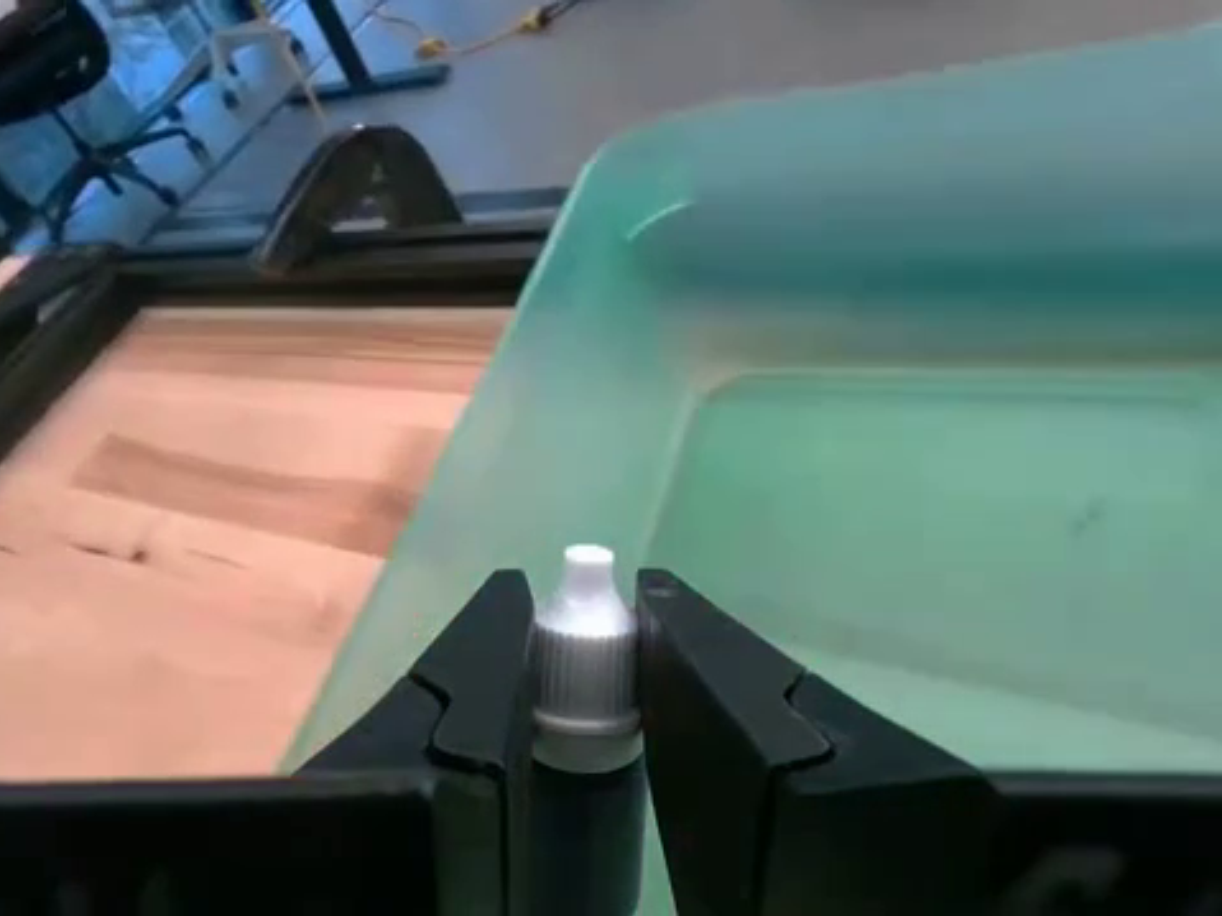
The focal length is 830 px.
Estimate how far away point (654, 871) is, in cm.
14.0
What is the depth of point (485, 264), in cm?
26.4
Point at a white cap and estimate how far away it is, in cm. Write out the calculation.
Position in the image: (588, 723)
Edge pixels: (586, 547), (586, 771)
Span in the image = 771 − 547 = 224 px
True span ≈ 2.6 cm
Depth = focal length × true span ÷ span in the image = 830 × 2.6 ÷ 224 = 9.6 cm
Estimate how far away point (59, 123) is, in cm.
282.6
